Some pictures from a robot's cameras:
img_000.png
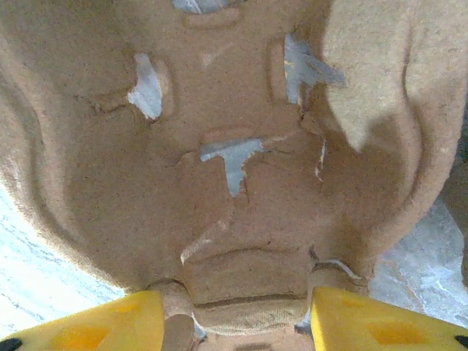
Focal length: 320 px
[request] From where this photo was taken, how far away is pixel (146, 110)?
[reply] 11.1 cm
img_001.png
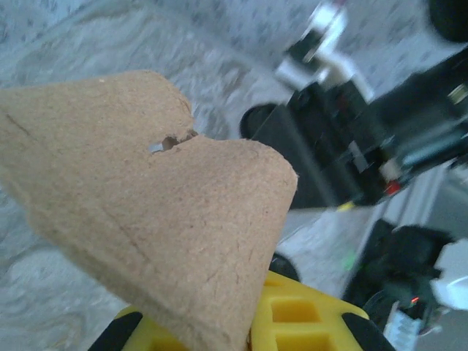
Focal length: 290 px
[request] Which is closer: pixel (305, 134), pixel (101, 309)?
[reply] Pixel (305, 134)
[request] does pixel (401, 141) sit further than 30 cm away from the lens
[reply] No
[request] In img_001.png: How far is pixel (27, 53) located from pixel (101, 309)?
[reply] 50.3 cm
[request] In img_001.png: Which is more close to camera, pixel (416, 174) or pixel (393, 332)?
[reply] Pixel (416, 174)
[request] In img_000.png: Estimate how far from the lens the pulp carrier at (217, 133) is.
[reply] 11.3 cm
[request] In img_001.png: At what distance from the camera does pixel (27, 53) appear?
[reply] 55.1 cm
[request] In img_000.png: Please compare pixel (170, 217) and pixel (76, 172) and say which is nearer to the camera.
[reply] Pixel (76, 172)
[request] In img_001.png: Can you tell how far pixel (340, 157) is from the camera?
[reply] 14.0 cm
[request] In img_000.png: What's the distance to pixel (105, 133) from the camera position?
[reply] 8.7 cm
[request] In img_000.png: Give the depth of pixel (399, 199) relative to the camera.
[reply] 7.9 cm
